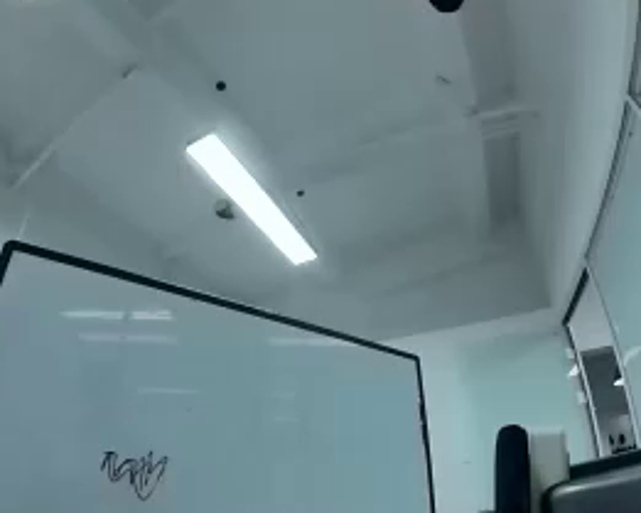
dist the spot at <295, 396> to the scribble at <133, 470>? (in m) 0.41 m
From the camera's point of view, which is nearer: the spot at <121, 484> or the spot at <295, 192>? the spot at <121, 484>
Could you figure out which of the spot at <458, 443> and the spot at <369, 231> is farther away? the spot at <369, 231>
